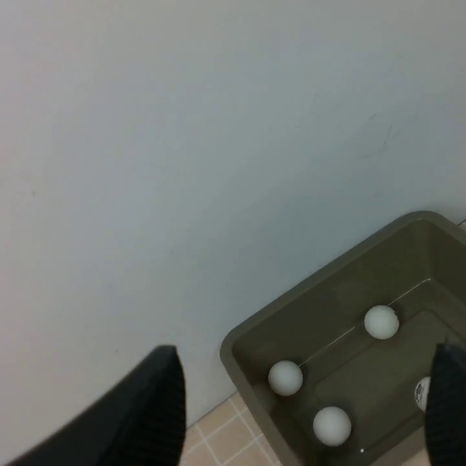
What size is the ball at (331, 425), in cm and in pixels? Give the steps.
Real size ≈ 3.9 cm
Opposite edges: (318, 439), (345, 412)
Size in pixels = √((345 - 318)² + (439 - 412)²) = 38 px
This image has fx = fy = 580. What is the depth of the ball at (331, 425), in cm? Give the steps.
Distance from the camera = focal length × real size / size in pixels = 580 × 3.9 / 38 = 59.5 cm
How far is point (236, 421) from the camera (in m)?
0.675
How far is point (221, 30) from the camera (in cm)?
46.4
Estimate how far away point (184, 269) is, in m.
0.569
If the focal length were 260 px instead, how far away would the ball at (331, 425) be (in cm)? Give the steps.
Distance from the camera = focal length × real size / size in pixels = 260 × 3.9 / 38 = 26.7 cm
